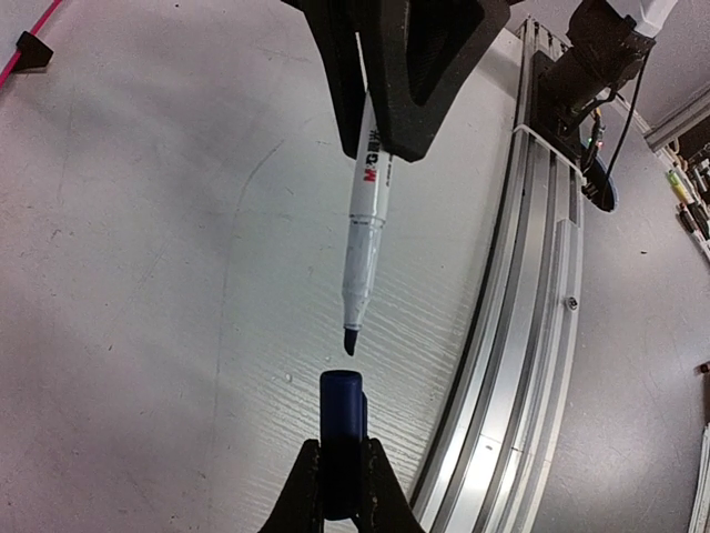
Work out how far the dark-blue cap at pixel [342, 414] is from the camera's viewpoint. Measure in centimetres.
8.9
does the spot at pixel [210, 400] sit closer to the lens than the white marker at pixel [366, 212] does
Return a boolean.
False
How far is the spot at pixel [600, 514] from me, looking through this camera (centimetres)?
20.6
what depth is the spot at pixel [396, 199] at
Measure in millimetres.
256
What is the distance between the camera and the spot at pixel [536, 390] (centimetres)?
22.3
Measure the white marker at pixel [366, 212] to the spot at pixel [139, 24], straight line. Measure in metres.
0.295
